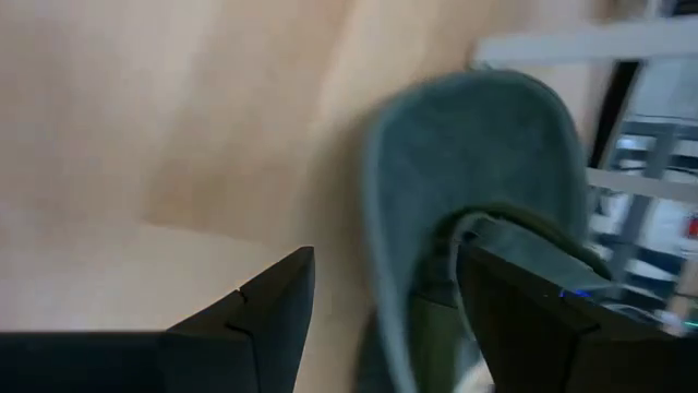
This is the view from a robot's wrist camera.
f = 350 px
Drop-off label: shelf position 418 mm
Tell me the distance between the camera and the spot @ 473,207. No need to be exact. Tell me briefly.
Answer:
The spot @ 473,207 appears at a camera distance of 21 cm.
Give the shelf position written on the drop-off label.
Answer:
418 mm
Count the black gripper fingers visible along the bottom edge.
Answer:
Two
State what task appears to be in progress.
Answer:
The gripper seems to be reaching for or handling a soft-looking teal item, possibly footwear or a cap, near a rack.
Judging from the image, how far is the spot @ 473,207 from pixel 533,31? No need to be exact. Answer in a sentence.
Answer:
Pixel 533,31 lies at a distance from the spot @ 473,207 of about 14 cm.
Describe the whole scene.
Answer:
A blurry view looks down on a pale, wood-like surface, with dark gripper fingers at the bottom. A rounded teal item with a dark green strap-like part lies near the fingers. At the right are light-colored bars and something with dark and white stripes.
